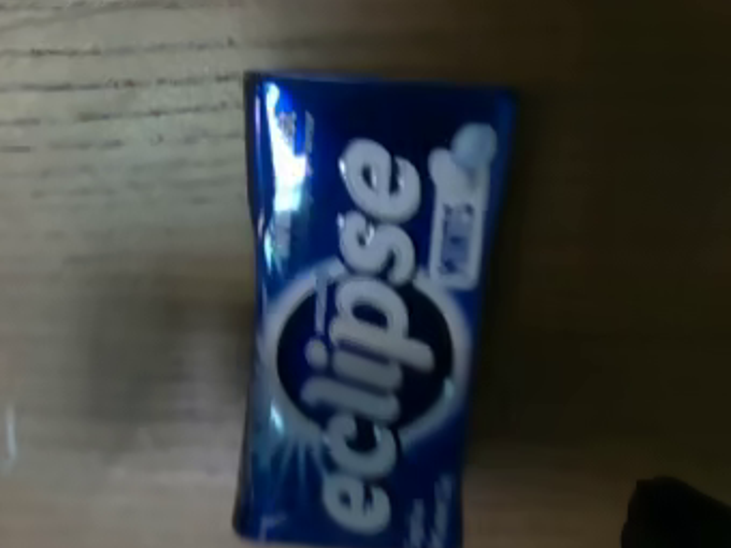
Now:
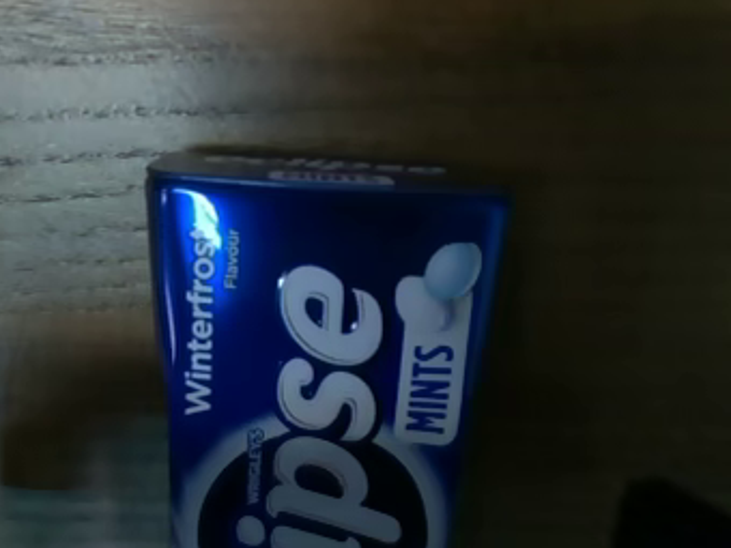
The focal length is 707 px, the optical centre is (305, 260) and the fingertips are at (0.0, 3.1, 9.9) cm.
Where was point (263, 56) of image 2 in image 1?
out of view
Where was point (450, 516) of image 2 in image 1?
[472, 347]
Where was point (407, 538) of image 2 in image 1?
[438, 365]
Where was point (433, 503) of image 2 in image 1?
[458, 336]
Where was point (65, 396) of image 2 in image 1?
[170, 272]
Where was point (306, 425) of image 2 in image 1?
[361, 266]
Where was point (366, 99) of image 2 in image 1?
[408, 32]
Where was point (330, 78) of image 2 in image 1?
[380, 15]
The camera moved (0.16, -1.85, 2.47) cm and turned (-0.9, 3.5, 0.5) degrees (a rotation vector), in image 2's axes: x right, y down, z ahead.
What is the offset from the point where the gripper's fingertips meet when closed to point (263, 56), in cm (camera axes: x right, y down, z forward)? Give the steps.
Same point in image 1: out of view, so can't triangulate
Estimated depth ≈ 8.9 cm
Right of the camera = (x - centre x) * depth / focal length = (263 - 305) * 8.9 / 707 = -0.5 cm
Down from the camera = (y - centre y) * depth / focal length = (56 - 260) * 8.9 / 707 = -2.6 cm
From the fingertips = (right, down, depth) - fingertips = (-0.5, -2.6, 8.9) - (0.0, 3.1, 9.9) = (-0.5, -5.7, -1.0) cm
If I closed now, would that point be between the fingertips? no
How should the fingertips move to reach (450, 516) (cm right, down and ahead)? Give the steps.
Same point in image 1: (472, 347)
Lens distortion: small
Corrected for the turn = (472, 347) rotated by (0.9, -3.5, -0.5) degrees = (427, 333)
Disparity in y = 333 - 516 = -183 px
Pixels from centre = 333 - 260 = 73 px
Depth = (focal length * move down - pixels from centre * move ahead) / disparity = (707 * (-1.85) - 73 * 2.47) / (-183) = (-1307.95 - 180.31) / (-183) = -1488.26 / (-183) = 8.1 cm
Right of the camera = (x - centre x) * depth / focal length = (450 - 305) * 8.1 / 707 = 1.7 cm
Down from the camera = (y - centre y) * depth / focal length = (516 - 260) * 8.1 / 707 = 2.9 cm
From the fingertips = (right, down, depth) - fingertips = (1.7, 2.9, 8.1) - (0.0, 3.1, 9.9) = (1.7, -0.2, -1.8) cm
If I closed now, would that point be between the fingertips? yes
